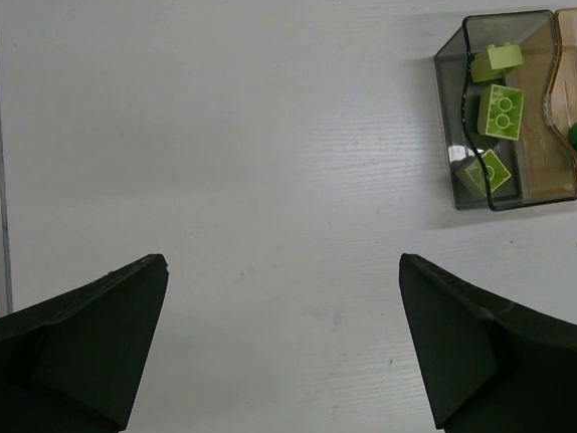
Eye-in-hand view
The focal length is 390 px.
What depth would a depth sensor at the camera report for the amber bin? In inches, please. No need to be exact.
15 inches.
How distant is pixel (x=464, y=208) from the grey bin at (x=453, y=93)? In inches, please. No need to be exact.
4 inches.
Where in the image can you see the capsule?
I can't tell, because I don't see any capsule.
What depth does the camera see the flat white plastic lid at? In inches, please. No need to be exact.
I'd need a view that shows the flat white plastic lid, and this one doesn't.
